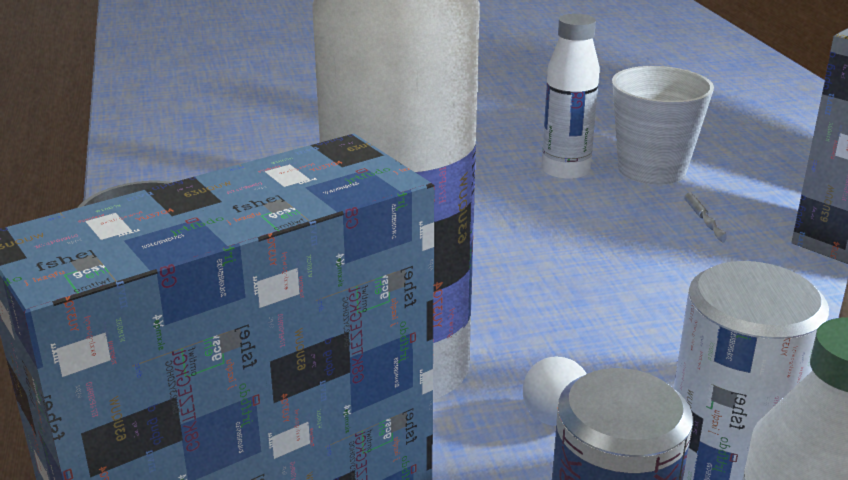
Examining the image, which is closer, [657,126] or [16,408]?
[657,126]

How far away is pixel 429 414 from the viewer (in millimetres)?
468

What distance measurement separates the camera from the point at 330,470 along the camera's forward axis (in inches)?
17.53

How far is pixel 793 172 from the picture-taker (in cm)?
89.4

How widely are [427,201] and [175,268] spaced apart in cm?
10.7

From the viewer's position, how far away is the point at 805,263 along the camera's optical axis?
761mm

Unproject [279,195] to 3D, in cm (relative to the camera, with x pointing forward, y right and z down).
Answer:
(40.1, -5.7, -1.7)

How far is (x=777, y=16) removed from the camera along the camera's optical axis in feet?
11.961

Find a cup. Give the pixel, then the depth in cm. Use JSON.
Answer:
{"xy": [658, 124], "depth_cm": 83.7}

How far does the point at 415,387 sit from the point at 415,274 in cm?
5.9

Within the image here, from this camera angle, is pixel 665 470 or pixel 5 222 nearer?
pixel 665 470

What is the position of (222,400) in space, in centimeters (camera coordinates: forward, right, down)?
(39.4, -7.7, 6.2)

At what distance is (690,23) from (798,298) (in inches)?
32.49

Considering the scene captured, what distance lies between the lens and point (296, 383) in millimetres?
412

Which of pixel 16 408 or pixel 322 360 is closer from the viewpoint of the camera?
pixel 322 360

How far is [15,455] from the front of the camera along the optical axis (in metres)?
1.649

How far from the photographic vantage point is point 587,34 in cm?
82.8

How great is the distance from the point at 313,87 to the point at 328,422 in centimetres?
68.2
